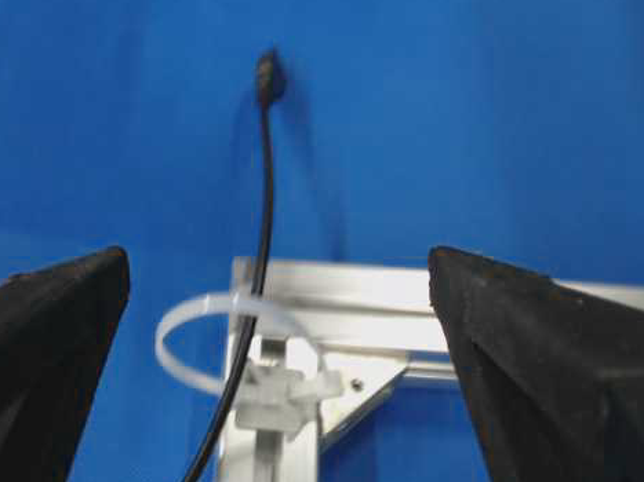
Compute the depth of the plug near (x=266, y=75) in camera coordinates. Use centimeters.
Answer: 35.1 cm, roughly.
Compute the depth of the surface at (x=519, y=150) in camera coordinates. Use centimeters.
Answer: 37.9 cm, roughly.
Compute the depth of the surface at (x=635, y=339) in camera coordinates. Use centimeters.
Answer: 10.4 cm, roughly.
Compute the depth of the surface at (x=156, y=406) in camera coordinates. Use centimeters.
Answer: 29.1 cm, roughly.
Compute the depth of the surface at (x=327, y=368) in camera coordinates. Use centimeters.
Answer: 26.2 cm, roughly.
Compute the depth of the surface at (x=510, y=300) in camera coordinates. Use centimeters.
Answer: 11.9 cm, roughly.
